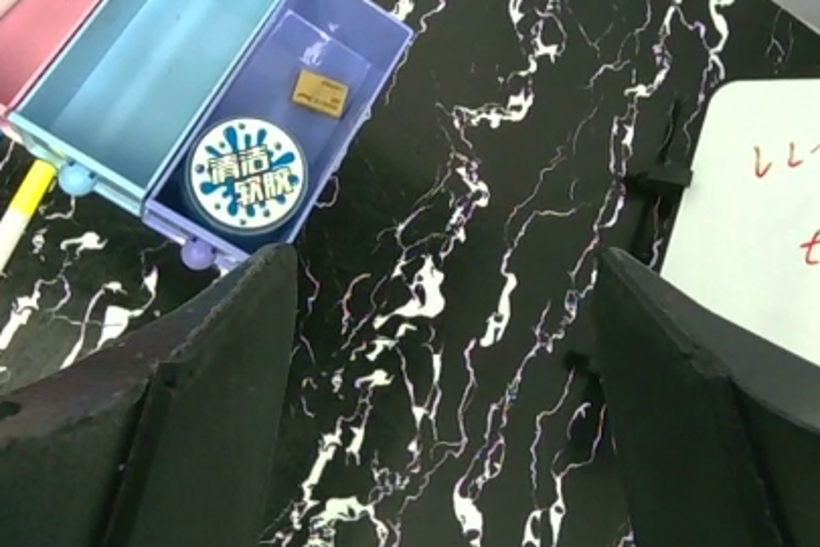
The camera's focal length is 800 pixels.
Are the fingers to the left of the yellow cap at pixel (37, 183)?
no
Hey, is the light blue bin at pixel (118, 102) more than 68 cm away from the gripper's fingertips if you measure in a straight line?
no
